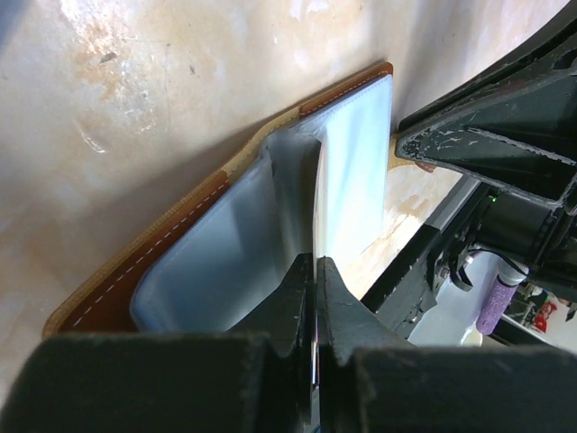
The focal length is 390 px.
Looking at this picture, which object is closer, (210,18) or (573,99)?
(210,18)

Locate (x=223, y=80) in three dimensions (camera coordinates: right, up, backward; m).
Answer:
(-0.018, 0.039, -0.112)

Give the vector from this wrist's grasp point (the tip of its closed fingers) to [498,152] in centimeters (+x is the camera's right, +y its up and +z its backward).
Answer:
(8.8, 5.0, -2.7)

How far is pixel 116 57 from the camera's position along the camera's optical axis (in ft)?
0.293

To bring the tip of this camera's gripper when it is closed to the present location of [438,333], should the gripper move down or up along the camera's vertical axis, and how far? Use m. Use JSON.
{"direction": "down", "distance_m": 0.143}

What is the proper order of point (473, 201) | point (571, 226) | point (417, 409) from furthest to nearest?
point (473, 201)
point (571, 226)
point (417, 409)

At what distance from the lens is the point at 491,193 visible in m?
0.377

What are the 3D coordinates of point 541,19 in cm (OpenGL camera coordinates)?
(21.4, 16.7, -31.2)

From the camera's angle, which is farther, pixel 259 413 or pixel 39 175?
pixel 39 175

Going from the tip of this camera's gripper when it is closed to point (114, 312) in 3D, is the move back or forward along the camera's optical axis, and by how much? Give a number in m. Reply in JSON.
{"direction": "back", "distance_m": 0.036}

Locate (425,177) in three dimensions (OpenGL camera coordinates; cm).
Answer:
(9.5, 2.7, -26.3)

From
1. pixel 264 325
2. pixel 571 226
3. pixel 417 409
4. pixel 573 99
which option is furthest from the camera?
pixel 571 226

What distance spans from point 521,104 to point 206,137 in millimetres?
131

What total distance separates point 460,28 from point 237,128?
0.524ft

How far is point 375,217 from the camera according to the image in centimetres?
20.7

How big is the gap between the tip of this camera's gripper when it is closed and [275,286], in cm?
2.1

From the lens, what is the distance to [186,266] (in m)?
0.119

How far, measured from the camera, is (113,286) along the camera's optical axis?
110mm

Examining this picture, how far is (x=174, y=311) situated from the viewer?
120mm

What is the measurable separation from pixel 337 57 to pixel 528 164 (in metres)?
0.104

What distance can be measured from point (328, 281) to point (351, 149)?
7.0 centimetres

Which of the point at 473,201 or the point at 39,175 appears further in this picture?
the point at 473,201

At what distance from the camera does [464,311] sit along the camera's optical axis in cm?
64.1

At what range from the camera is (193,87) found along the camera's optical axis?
10.6 centimetres

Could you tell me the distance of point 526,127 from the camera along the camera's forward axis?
0.537 ft

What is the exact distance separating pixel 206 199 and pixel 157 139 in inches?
1.00

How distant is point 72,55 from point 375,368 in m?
0.086
